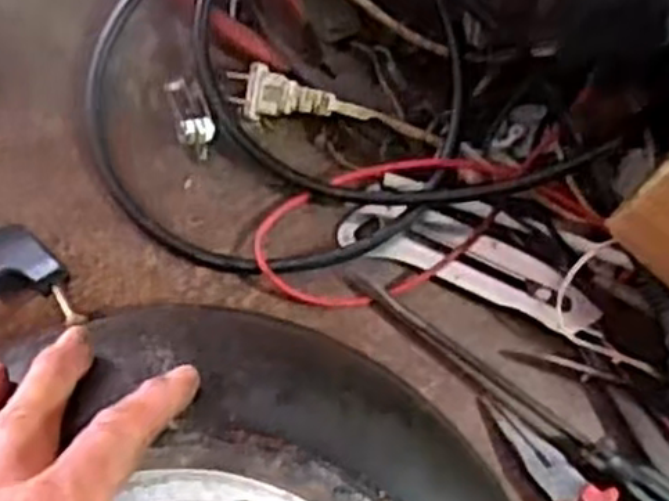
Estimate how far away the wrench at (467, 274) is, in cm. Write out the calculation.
Edge pixels: (350, 213), (600, 318)
Real size across the line of sight ≈ 13.6 cm
Size in pixels = √((600 − 350)² + (318 − 213)²) = 271 px
Focal length ≈ 990 px
Depth = focal length × real size ÷ size in pixels = 990 × 13.6 ÷ 271 = 49.7 cm
